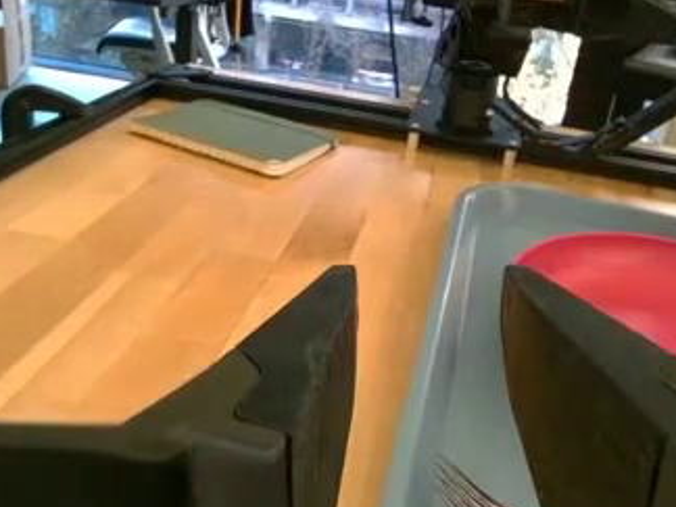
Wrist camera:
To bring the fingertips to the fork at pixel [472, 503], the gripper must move 3.7 cm right, 18.2 cm down and 13.4 cm forward.
